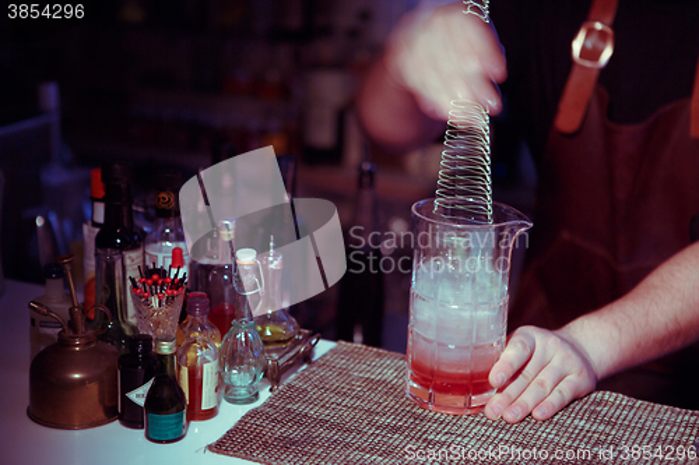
the bottle with red liquid @ 199,363 span across	37 mm
straight-line distance the bottle with red liquid @ 199,363 to the glass bottle @ 118,254	166 mm
the copper vessel @ 73,372 vs the bottle with red liquid @ 199,363 bigger	the copper vessel
the glass bottle @ 118,254 aperture needed	49 mm
